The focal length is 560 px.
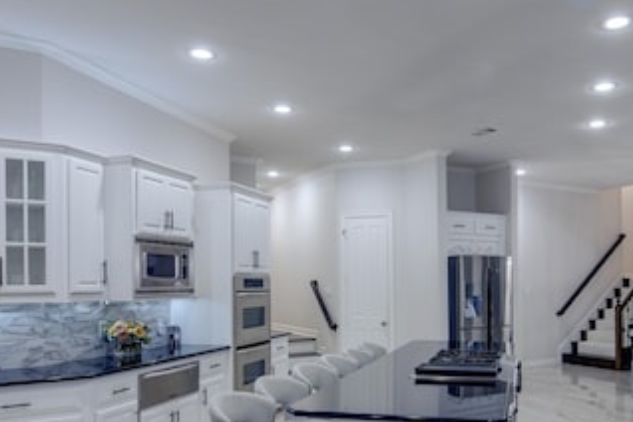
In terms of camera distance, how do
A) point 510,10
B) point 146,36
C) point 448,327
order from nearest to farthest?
point 510,10 → point 146,36 → point 448,327

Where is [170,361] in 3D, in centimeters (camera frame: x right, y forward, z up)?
(-114, 457, -122)

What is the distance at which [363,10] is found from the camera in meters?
3.66

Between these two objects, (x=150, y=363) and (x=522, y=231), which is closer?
(x=150, y=363)

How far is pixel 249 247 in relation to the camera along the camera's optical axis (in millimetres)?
5913

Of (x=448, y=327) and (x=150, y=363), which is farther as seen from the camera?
(x=448, y=327)

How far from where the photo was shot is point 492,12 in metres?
3.59

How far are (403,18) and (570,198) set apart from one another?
739cm

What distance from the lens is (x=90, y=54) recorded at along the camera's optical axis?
4.58m

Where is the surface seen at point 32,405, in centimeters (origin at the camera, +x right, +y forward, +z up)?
(-176, 371, -125)

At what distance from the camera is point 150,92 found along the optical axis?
5.35 metres

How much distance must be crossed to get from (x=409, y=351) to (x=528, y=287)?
218 inches

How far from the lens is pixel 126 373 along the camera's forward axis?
416cm

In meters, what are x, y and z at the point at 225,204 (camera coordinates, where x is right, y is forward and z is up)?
(-0.84, 5.71, 0.03)

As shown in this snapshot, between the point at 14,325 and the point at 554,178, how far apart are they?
26.2ft

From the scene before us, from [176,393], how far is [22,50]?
273cm

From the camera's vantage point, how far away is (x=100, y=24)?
4.07 meters

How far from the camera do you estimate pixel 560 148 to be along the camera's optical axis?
7052mm

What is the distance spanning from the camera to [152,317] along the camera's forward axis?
535 centimetres

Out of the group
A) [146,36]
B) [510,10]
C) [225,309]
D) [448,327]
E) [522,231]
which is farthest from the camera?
[522,231]

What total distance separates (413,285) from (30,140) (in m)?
4.57

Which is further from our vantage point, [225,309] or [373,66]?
[225,309]

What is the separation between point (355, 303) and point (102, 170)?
3998mm
